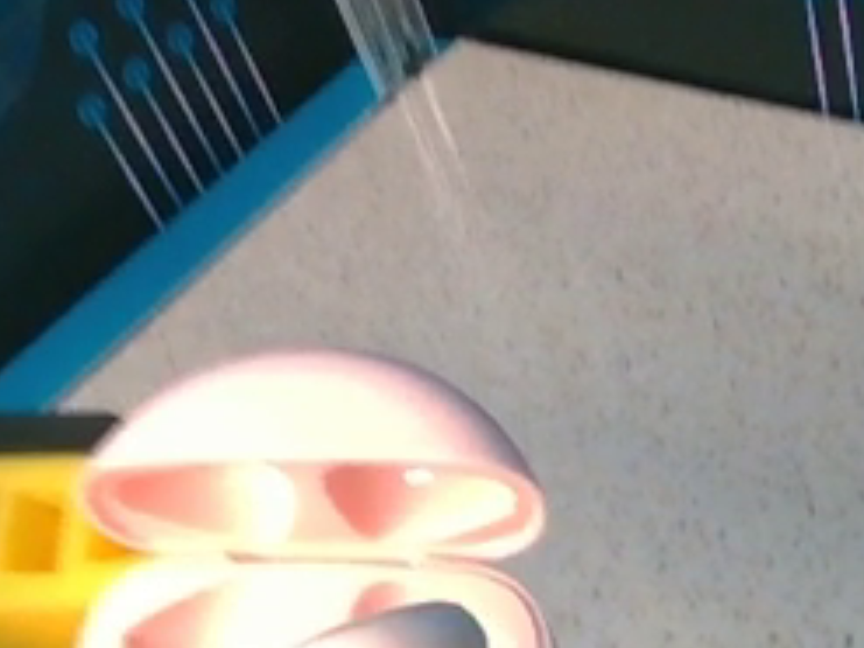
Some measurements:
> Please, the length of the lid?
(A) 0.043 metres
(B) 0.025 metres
A
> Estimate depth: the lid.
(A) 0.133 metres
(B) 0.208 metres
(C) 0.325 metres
A
